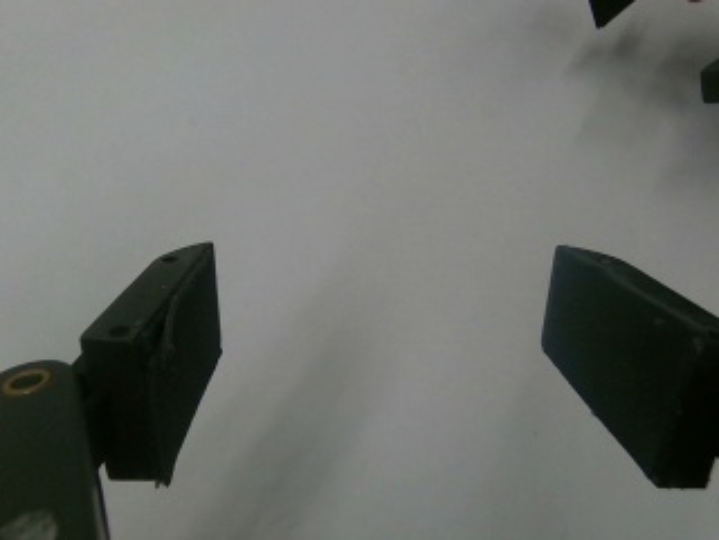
Camera distance of the spot at pixel (x=475, y=502)? Answer in metres. Digits only. -> 0.157
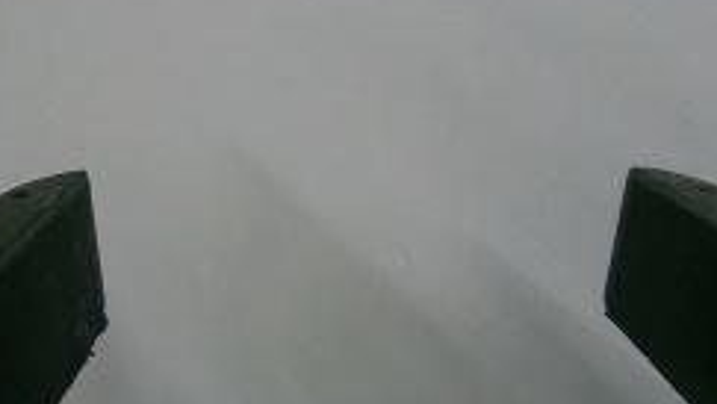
Camera distance of the spot at pixel (x=420, y=373)? Answer in metres. Digits only. -> 0.124
